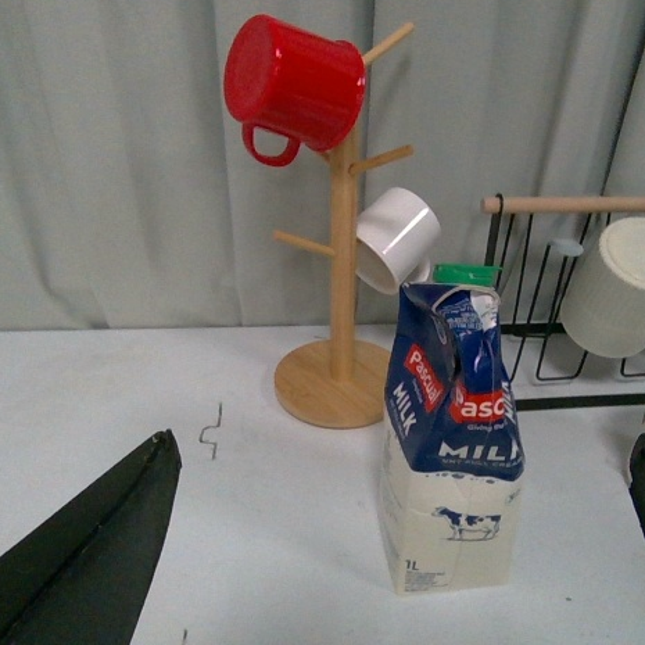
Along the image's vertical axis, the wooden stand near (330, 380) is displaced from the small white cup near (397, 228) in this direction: down.
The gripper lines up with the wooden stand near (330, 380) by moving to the left.
